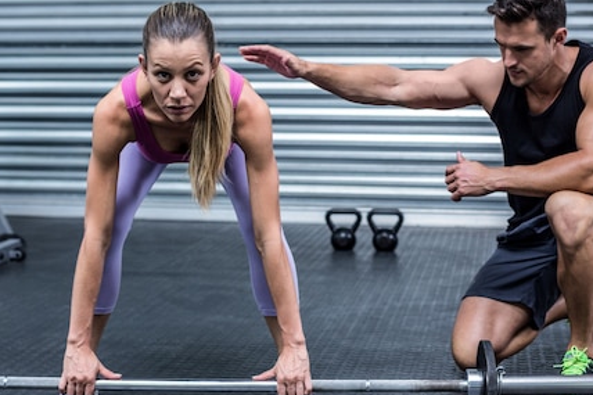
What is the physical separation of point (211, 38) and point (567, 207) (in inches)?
35.4

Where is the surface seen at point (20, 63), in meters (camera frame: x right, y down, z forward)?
(-1.48, -0.72, 6.45)

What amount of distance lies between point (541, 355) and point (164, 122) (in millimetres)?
1304

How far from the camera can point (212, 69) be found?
246 centimetres

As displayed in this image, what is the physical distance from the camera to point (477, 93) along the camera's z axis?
3.08 meters

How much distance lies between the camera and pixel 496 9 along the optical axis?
9.04 ft

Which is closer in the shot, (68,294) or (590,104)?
(590,104)

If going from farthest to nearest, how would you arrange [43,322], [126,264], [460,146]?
[460,146] > [126,264] > [43,322]

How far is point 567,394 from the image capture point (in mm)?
2506

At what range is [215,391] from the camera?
2610 mm

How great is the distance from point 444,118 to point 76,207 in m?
1.97

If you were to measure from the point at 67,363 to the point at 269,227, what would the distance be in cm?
51

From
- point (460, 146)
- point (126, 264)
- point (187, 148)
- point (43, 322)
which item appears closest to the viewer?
point (187, 148)

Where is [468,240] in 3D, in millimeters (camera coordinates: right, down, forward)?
(796, 198, 5597)

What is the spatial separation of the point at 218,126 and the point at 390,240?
2689mm

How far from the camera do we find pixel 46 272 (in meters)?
4.66

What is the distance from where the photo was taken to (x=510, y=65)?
2790mm

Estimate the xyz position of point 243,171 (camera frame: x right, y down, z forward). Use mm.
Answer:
(-122, -60, 2756)

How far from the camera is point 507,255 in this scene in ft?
10.2

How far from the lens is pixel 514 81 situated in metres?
2.84

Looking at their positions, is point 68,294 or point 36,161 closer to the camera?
point 68,294

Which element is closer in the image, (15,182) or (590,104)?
(590,104)

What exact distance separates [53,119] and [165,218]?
81cm
